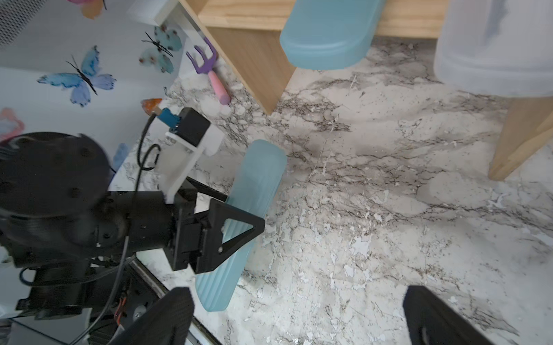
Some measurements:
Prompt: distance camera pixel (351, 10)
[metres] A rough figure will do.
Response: 0.17

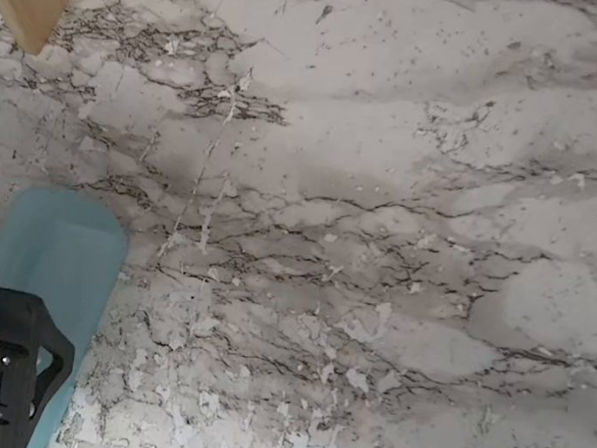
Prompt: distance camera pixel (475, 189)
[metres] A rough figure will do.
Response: 0.35

